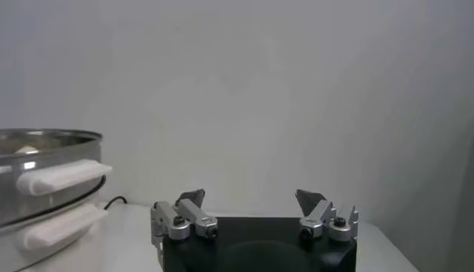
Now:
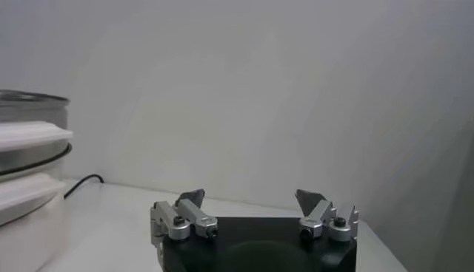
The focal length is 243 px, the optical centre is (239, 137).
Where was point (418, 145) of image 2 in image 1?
[421, 151]
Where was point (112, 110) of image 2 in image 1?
[131, 136]
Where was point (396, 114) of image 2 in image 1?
[397, 124]
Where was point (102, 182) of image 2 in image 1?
[126, 202]
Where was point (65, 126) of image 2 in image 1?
[101, 159]
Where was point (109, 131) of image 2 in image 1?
[130, 155]
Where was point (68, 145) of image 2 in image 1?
[102, 175]
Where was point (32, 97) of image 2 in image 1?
[70, 133]
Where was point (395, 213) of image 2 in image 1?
[404, 217]
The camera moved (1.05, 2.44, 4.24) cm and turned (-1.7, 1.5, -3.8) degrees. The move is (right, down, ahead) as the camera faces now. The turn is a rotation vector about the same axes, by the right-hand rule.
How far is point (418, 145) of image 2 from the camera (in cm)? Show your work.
Same point in image 1: (421, 151)
Lens distortion: small
Without the rotation = (421, 151) rotated by (1.7, -1.5, 3.8) degrees = (410, 155)
Shift in y = 155 − 145 = 10 px
Pixels from centre = 155 − 137 = 18 px
Depth = (focal length × move down − pixels from centre × move ahead) ÷ shift = (243 × 2.44 − 18 × 4.24) ÷ 10 = (592.92 − 76.32) ÷ 10 = 516.6 ÷ 10 = 51.7 cm
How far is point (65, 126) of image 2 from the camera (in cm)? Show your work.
Same point in image 1: (101, 159)
Lens distortion: small
Without the rotation = (101, 159) rotated by (1.7, -1.5, 3.8) degrees = (92, 143)
Shift in x = 92 − 65 = 27 px
Pixels from centre = 92 − 239 = -147 px
Depth = (focal length × move right − pixels from centre × move ahead) ÷ shift = (243 × 1.05 − (-147) × 4.24) ÷ 27 = (255.15 − (-623.28)) ÷ 27 = 878.43 ÷ 27 = 32.5 cm
